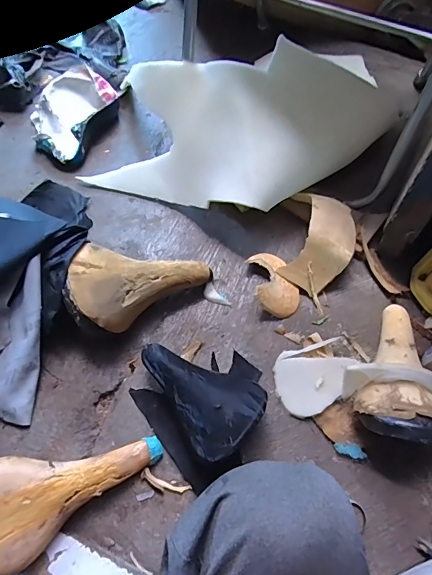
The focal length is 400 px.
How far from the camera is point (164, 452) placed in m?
0.60

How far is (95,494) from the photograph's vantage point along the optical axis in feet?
1.79

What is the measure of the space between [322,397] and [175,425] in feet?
0.74

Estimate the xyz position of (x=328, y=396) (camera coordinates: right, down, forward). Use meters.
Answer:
(0.172, 0.167, 0.615)

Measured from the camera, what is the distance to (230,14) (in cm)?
96.7

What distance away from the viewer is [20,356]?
2.001 feet

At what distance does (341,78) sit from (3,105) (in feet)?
2.32

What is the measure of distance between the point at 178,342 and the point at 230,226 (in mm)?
244

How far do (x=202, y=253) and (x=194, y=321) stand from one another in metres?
0.13

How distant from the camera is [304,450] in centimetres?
59.7

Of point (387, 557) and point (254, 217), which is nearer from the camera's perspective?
point (387, 557)

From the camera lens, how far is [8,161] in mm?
844

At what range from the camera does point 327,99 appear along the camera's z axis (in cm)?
70.3

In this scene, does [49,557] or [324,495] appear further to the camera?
[49,557]

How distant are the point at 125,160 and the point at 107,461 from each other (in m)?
0.58

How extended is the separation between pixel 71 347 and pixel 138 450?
20.3cm

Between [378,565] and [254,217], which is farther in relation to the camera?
[254,217]

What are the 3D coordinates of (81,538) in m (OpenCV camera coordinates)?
(-0.184, 0.345, 0.551)

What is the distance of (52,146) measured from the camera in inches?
32.09

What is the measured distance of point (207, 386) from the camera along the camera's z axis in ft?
1.92

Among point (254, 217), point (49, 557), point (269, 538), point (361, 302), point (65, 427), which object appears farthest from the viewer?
point (254, 217)

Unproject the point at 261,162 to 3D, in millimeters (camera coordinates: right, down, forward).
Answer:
(76, -207, 666)

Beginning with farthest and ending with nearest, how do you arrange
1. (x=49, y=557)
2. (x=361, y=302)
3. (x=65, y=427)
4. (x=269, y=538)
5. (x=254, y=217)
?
(x=254, y=217), (x=361, y=302), (x=65, y=427), (x=49, y=557), (x=269, y=538)
